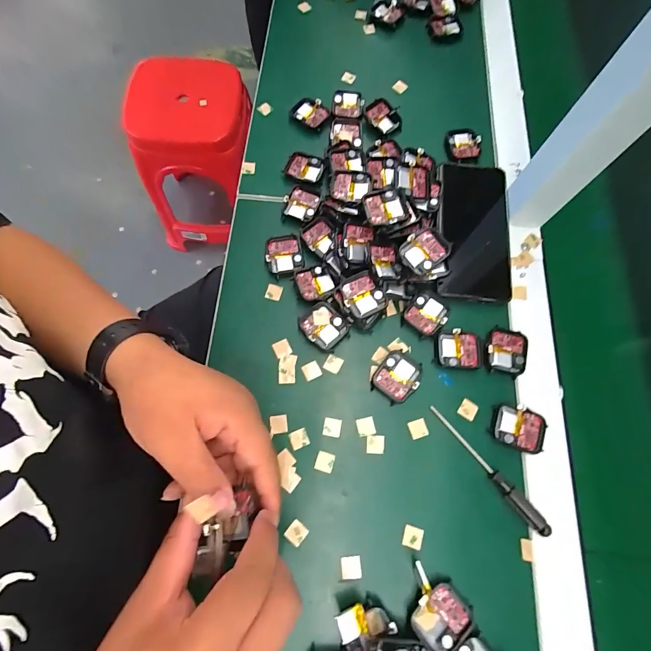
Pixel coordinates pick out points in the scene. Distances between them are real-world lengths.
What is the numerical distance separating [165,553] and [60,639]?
0.078 metres

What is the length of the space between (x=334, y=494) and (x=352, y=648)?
0.103 metres

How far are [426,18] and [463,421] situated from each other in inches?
21.07

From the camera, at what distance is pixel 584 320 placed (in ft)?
2.160

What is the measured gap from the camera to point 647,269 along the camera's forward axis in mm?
584

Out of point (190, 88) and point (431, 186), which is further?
point (190, 88)

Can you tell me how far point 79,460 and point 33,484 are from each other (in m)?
0.035

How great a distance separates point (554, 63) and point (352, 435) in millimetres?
1478

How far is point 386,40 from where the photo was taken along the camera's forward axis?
0.477 metres

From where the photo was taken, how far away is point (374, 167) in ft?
1.220

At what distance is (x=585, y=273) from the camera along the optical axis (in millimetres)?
615

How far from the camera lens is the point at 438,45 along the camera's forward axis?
47.1cm

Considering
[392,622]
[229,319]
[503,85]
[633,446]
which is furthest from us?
[633,446]

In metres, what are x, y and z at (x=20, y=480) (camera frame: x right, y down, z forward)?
(-0.177, 0.090, 0.201)

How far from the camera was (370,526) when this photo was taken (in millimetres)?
295

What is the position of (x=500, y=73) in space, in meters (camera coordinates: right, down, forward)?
(0.281, -0.405, 0.556)

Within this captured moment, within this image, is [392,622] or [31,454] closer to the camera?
[31,454]

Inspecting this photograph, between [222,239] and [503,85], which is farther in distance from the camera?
[222,239]

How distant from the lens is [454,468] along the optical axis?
1.014 ft

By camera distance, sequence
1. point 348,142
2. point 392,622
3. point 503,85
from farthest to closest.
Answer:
point 503,85, point 348,142, point 392,622

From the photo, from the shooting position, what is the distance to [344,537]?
0.956ft

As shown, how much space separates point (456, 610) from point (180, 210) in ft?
4.607

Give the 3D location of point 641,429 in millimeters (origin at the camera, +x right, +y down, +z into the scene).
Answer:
(618, 202, 677)
